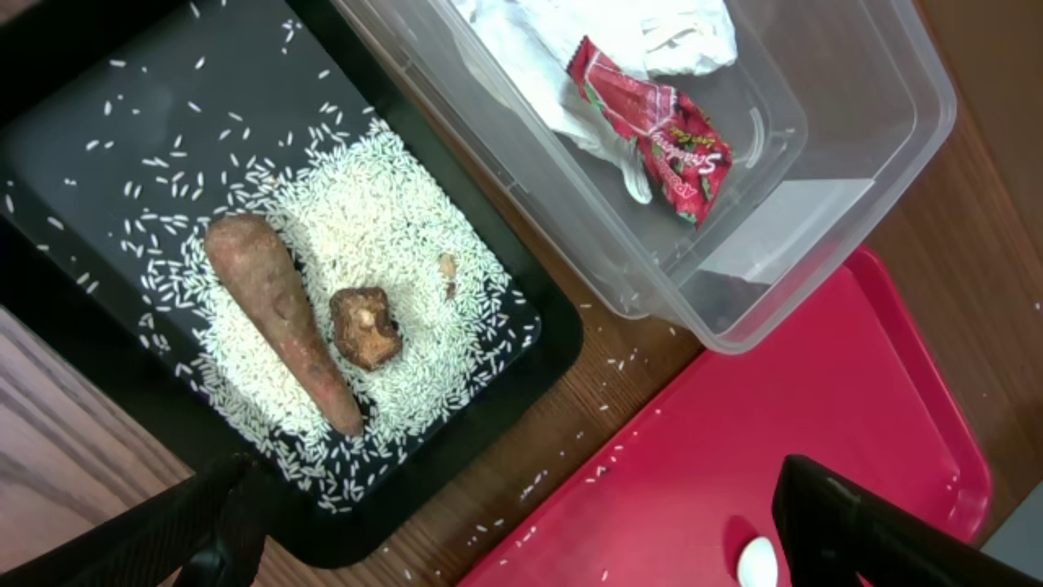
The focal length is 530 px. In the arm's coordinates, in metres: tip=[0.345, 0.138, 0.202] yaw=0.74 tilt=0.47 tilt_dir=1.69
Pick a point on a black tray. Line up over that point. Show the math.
Black tray: pixel (62, 38)
Where the gripper would land: (414, 326)
Offset right in the image ≈ -0.148 m
Offset up in the image ≈ 0.131 m
Image right, in the arm's axes = (cos(yaw), sin(yaw)) = (cos(0.74), sin(0.74)) = (0.738, 0.674)
Image up, in the arm's axes = (-sin(yaw), cos(yaw)) = (-0.674, 0.738)
Move = offset right × image right + offset up × image up = -0.148 × (0.738, 0.674) + 0.131 × (-0.674, 0.738) = (-0.198, -0.003) m
Target = tip + move = (0.345, 0.138) + (-0.198, -0.003) = (0.147, 0.135) m
Distance to move = √((-0.198)² + (-0.003)²) = 0.198 m
Already lined up (within 0.02 m)? 0.198 ≥ 0.02, so no
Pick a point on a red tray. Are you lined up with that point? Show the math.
Red tray: pixel (835, 397)
Where the gripper would land: (414, 326)
Offset right in the image ≈ 0.309 m
Offset up in the image ≈ -0.062 m
Image right, in the arm's axes = (cos(yaw), sin(yaw)) = (cos(0.74), sin(0.74)) = (0.738, 0.674)
Image up, in the arm's axes = (-sin(yaw), cos(yaw)) = (-0.674, 0.738)
Move = offset right × image right + offset up × image up = 0.309 × (0.738, 0.674) + (-0.062) × (-0.674, 0.738) = (0.270, 0.163) m
Target = tip + move = (0.345, 0.138) + (0.270, 0.163) = (0.615, 0.301) m
Distance to move = √(0.270² + 0.163²) = 0.315 m
Lined up (within 0.02 m)? 0.315 ≥ 0.02, so no
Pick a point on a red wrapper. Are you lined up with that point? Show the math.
Red wrapper: pixel (654, 116)
Where the gripper would land: (414, 326)
Offset right in the image ≈ 0.131 m
Offset up in the image ≈ 0.120 m
Image right, in the arm's axes = (cos(yaw), sin(yaw)) = (cos(0.74), sin(0.74)) = (0.738, 0.674)
Image up, in the arm's axes = (-sin(yaw), cos(yaw)) = (-0.674, 0.738)
Move = offset right × image right + offset up × image up = 0.131 × (0.738, 0.674) + 0.120 × (-0.674, 0.738) = (0.016, 0.177) m
Target = tip + move = (0.345, 0.138) + (0.016, 0.177) = (0.361, 0.315) m
Distance to move = √(0.016² + 0.177²) = 0.178 m
Lined up (within 0.02 m)? 0.178 ≥ 0.02, so no
